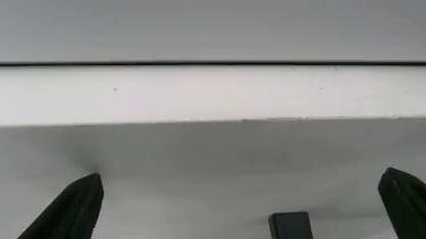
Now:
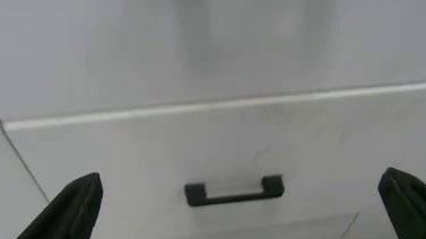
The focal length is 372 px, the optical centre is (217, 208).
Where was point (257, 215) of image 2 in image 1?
[348, 232]
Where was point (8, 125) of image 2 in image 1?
out of view
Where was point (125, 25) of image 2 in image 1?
out of view
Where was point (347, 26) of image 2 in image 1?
out of view
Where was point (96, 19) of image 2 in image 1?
out of view
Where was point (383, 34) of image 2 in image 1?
out of view
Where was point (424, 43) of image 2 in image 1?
out of view
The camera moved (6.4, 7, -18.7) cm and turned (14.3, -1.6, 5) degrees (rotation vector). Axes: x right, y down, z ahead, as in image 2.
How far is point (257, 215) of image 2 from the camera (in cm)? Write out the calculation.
Match in image 1: (348, 232)
Lens distortion: small
Corrected for the turn = (348, 232) rotated by (-14.3, 1.6, -5) degrees = (372, 316)
Parallax in x = 372 − 257 = 115 px
Pixels from centre = 372 − 217 = 155 px
Depth = (focal length × move right − pixels from centre × move ahead) ÷ parallax = (372 × 6.4 − 155 × (-18.7)) ÷ 115 = (2380.8 − (-2898.5)) ÷ 115 = 5279.3 ÷ 115 = 45.9 cm
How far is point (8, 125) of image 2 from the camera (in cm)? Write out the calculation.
Match in image 1: out of view, so can't triangulate
Depth ≈ 27.9 cm
